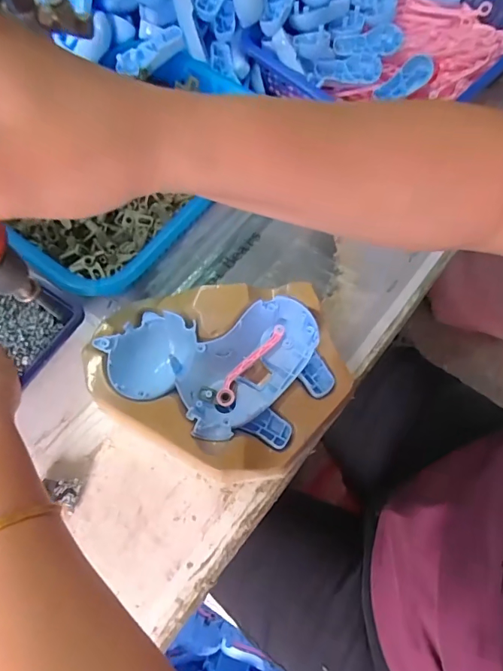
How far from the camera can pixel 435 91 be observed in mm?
476

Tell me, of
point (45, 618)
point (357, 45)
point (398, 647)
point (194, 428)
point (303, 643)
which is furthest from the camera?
point (357, 45)

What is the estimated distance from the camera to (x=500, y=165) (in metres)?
0.243

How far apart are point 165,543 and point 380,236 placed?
0.263 metres

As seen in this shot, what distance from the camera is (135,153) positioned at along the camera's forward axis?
0.165 m

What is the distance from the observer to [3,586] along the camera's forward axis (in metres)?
0.174

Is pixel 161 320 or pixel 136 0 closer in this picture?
pixel 161 320

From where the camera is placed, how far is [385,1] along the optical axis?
496mm

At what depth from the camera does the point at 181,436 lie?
0.298 m

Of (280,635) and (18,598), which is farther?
(280,635)

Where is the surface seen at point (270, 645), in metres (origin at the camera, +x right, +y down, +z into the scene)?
(0.018, 0.303, 0.403)

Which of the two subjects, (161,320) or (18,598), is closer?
(18,598)

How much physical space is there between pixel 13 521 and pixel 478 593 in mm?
266

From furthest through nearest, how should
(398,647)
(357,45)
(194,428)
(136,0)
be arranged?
1. (357,45)
2. (136,0)
3. (398,647)
4. (194,428)

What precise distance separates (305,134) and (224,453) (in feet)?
0.673

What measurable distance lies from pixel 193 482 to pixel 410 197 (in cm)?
25.0

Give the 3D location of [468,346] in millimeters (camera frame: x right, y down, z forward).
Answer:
(576, 33, 1165)

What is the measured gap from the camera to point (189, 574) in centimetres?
31.0

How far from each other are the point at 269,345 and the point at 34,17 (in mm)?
235

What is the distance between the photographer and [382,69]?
480mm

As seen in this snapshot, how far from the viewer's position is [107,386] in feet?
1.026

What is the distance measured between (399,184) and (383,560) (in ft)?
1.043

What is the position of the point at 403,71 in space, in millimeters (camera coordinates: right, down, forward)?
(153, -264, 462)
